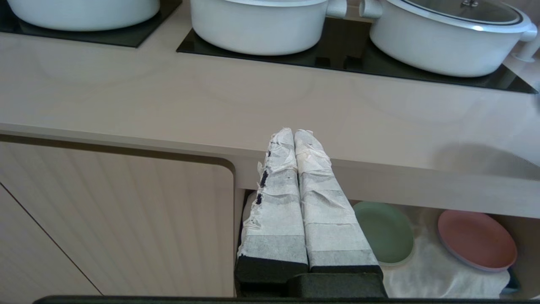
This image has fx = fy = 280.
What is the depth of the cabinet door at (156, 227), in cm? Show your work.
Physical span ~ 38.2 cm
Endpoints: (32, 216), (232, 235)
Span in the image = sqrt((232 - 32)**2 + (235 - 216)**2) = 201 px
Depth = focal length * physical span / span in the image = 280 * 38.2 / 201 = 53.2 cm
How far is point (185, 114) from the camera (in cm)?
43.0
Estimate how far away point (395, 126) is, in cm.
46.9
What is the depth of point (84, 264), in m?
0.670
